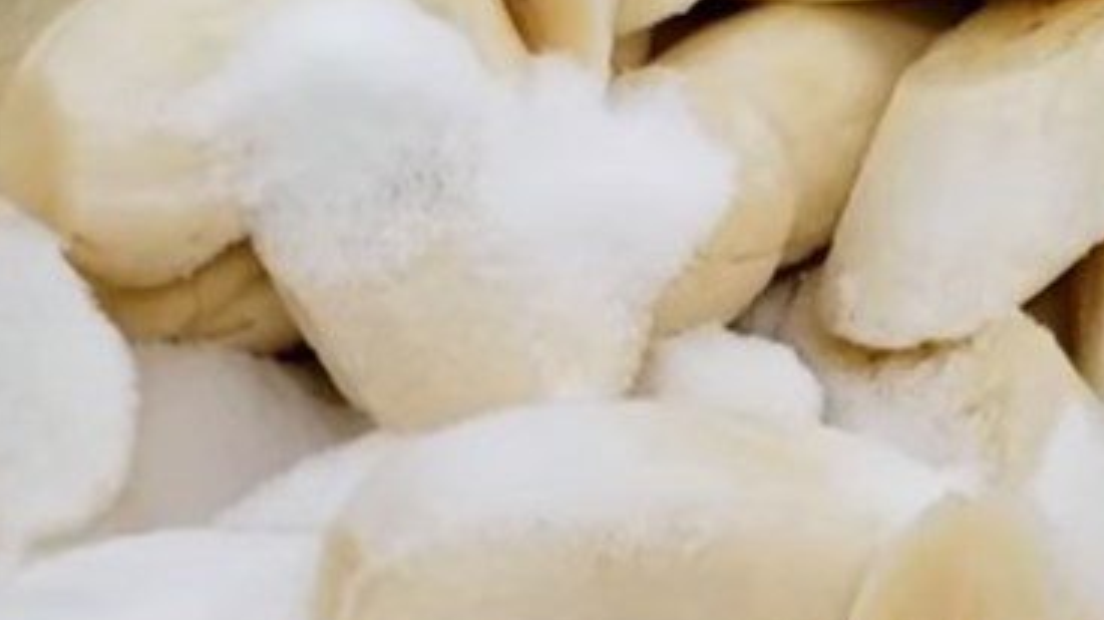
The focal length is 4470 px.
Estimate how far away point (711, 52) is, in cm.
43.6
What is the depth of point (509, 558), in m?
0.382
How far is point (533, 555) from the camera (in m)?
0.382
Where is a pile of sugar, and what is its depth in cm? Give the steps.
Position in the image: (458, 194)
Edges: (200, 97), (675, 272)
Apparent size = √((675 − 200)² + (272 − 97)²) = 506 px
Physical size ≈ 4.8 cm
Distance from the camera = focal length × physical size / apparent size = 4470 × 4.8 / 506 = 42.4 cm
